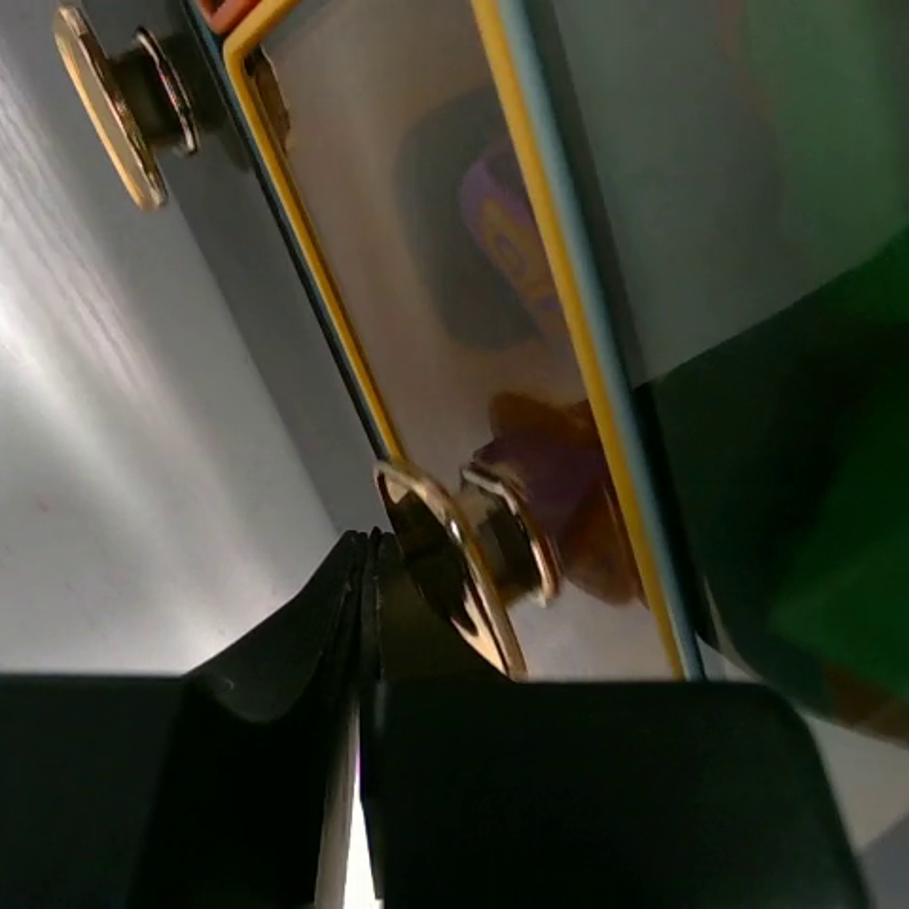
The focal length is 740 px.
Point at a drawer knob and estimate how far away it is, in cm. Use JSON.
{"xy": [478, 553], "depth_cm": 11.0}
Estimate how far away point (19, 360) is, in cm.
18.7
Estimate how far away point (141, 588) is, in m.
0.215
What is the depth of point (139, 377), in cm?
20.1
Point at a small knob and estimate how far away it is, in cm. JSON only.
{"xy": [137, 99], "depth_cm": 14.0}
